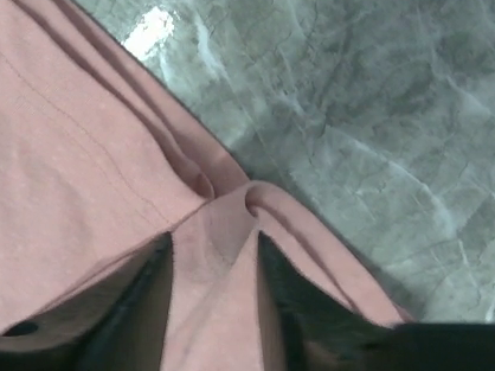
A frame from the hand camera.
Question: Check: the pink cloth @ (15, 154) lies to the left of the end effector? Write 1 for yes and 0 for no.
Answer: 1

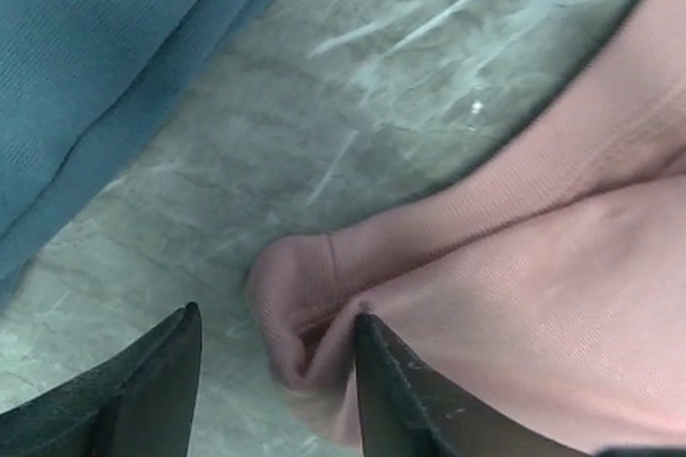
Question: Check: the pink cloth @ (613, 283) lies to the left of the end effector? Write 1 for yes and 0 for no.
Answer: 0

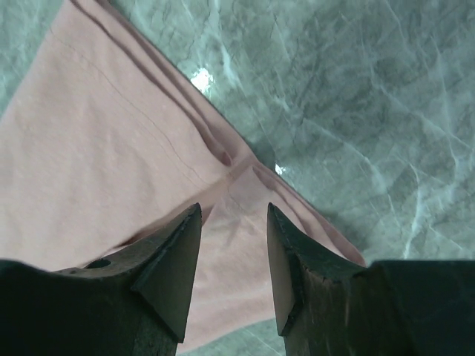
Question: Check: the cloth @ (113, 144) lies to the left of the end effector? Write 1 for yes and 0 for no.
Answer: 1

